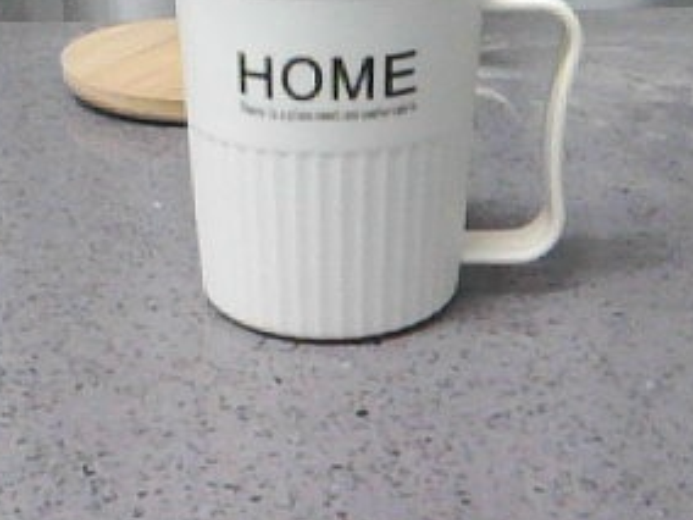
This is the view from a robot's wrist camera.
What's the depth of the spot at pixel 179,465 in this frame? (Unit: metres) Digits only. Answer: 0.278
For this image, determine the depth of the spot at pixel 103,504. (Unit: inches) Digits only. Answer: 10.4
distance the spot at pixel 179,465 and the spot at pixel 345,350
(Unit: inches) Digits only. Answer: 2.8
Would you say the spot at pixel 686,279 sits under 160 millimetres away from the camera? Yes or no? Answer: no
